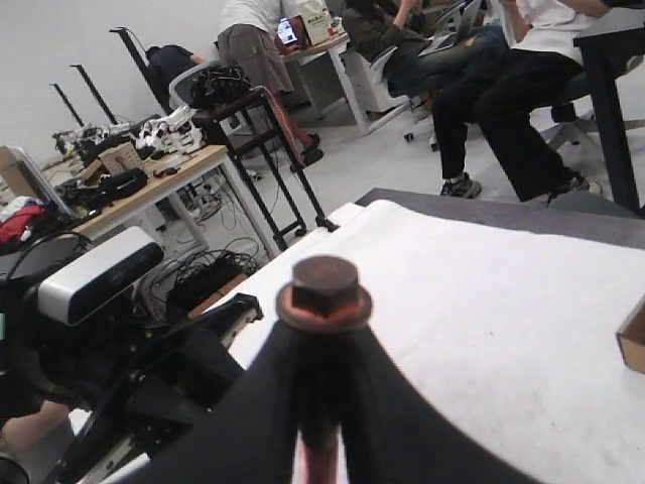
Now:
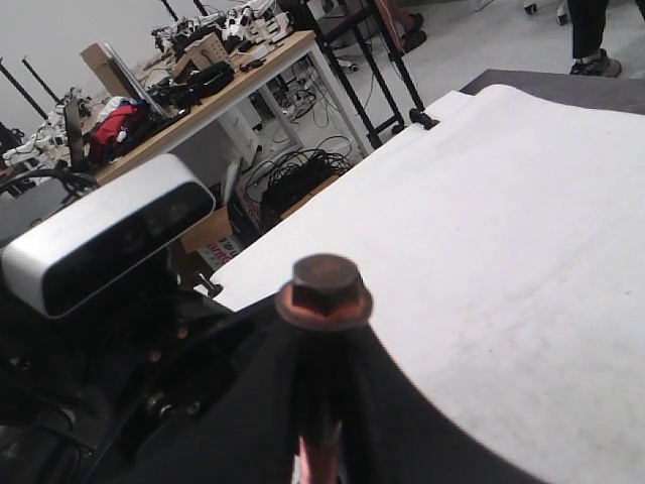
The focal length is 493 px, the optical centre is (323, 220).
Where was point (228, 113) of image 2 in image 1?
[136, 214]
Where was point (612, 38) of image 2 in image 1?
[472, 164]
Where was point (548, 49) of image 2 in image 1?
[424, 170]
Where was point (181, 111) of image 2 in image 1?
[92, 212]
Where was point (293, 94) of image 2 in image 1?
[199, 198]
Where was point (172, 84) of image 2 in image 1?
[80, 186]
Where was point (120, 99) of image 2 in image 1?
[26, 199]
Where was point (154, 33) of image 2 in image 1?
[56, 136]
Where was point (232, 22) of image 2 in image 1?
[147, 134]
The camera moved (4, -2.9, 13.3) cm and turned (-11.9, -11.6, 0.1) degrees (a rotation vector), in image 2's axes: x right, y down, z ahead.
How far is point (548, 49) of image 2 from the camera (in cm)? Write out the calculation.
Match in image 1: (424, 170)
Lens distortion: small
Without the rotation = (424, 170) rotated by (11.9, 11.6, -0.1) degrees = (542, 55)
Parallax in x = 542 - 548 = -6 px, too small to triangulate
Estimated depth ≈ 234.1 cm
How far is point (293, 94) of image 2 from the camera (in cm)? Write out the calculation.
Match in image 1: (199, 198)
Lens distortion: small
Without the rotation = (199, 198) rotated by (11.9, 11.6, -0.1) degrees = (299, 95)
Parallax in x = 299 - 293 = 6 px, too small to triangulate
Estimated depth ≈ 351.6 cm
